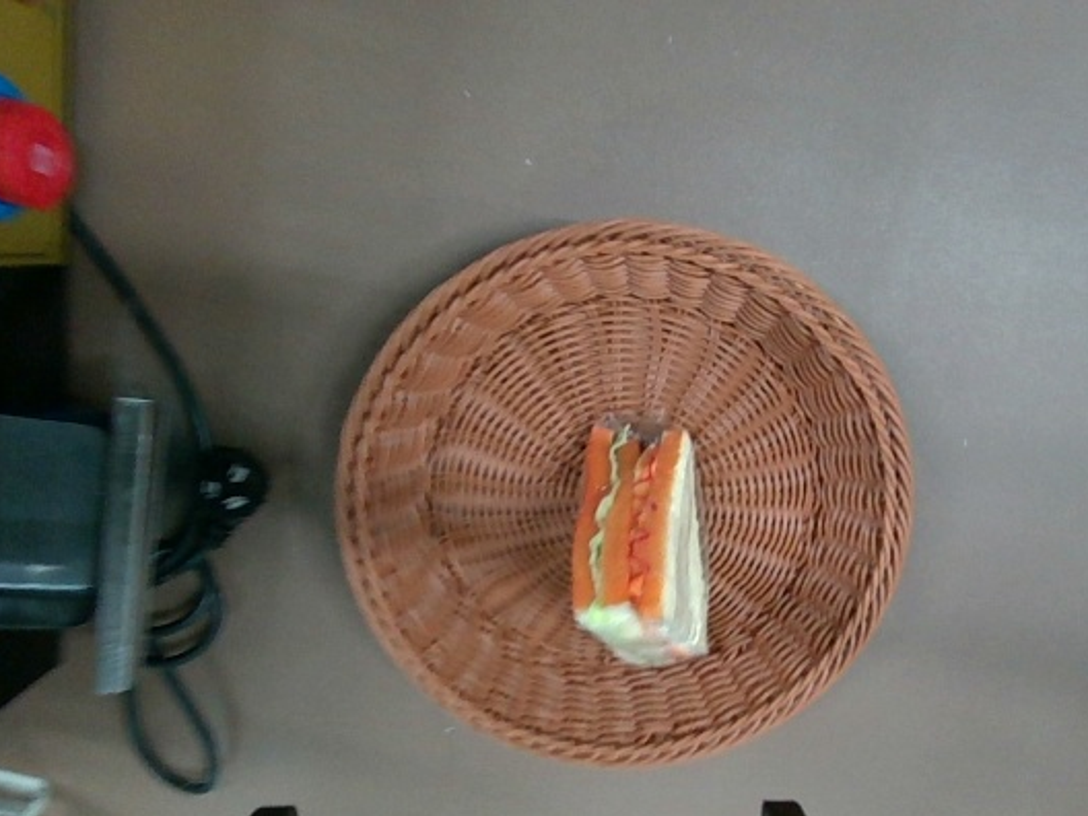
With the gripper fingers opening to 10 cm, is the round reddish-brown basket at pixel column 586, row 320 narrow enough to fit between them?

Nope.

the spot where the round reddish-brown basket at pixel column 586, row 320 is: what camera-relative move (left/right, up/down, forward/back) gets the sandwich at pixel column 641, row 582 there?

Left by 2.9 cm; up by 12.7 cm; forward by 6.5 cm.

